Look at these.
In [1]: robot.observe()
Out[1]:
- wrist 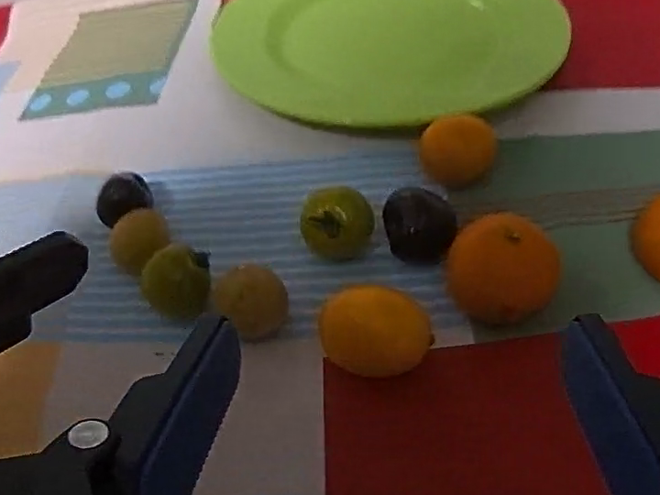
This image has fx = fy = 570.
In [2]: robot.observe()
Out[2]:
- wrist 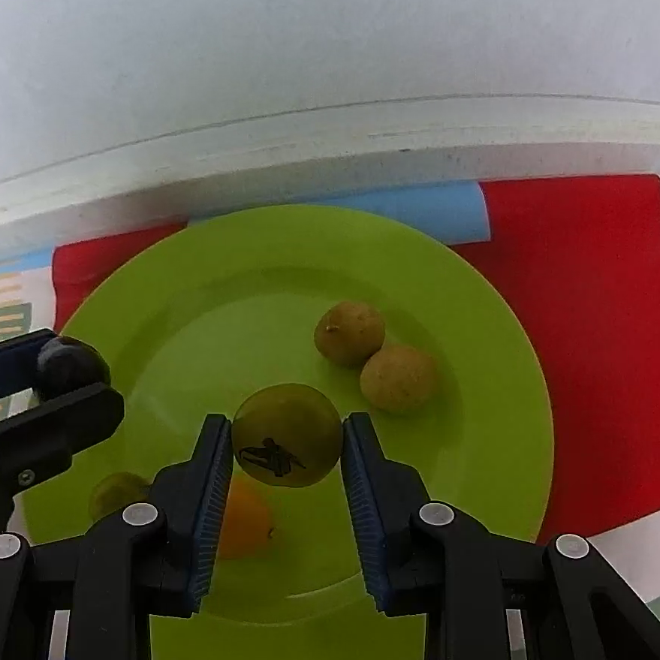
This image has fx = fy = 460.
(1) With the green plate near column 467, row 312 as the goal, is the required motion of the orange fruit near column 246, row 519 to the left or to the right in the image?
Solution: right
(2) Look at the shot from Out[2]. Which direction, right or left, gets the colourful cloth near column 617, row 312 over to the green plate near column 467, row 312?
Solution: left
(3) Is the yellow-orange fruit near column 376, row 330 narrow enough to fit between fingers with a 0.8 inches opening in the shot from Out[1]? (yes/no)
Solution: No
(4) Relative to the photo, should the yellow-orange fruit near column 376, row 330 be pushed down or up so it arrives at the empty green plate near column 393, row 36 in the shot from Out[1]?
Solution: up
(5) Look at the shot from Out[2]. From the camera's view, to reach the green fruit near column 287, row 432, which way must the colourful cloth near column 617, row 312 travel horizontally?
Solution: left
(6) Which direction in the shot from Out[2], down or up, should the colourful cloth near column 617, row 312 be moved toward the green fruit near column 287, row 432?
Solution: down
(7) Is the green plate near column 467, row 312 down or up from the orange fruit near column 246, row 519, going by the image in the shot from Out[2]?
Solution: up
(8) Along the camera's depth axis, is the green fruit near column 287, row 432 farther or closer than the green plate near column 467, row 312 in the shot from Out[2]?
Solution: closer
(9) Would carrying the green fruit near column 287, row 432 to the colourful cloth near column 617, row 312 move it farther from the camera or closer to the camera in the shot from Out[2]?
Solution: farther
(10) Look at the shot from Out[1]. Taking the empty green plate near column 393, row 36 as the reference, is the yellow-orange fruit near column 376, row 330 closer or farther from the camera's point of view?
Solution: closer
